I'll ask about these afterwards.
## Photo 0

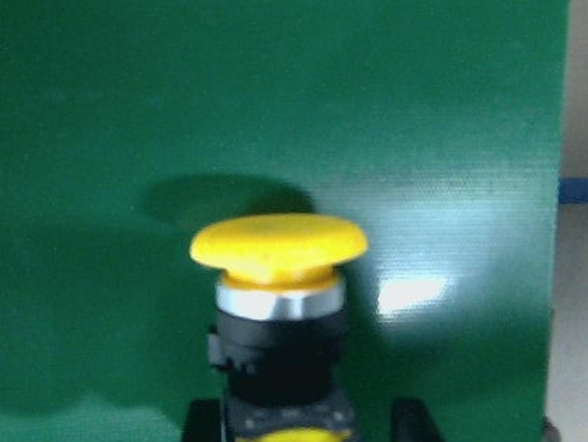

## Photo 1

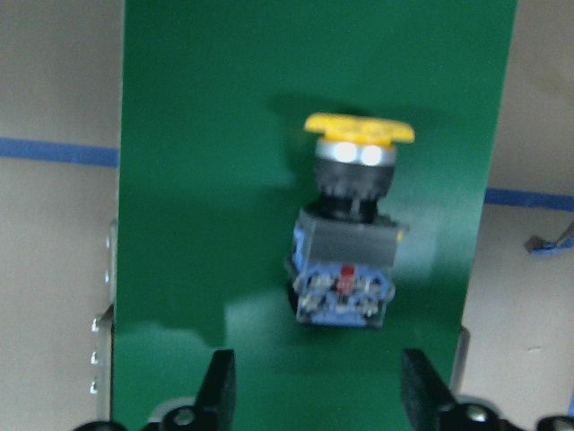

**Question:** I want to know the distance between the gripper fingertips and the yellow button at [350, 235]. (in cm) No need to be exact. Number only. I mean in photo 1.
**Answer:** 6

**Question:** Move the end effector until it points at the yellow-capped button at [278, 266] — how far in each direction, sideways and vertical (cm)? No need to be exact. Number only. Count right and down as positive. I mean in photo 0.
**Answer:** (-1, -5)

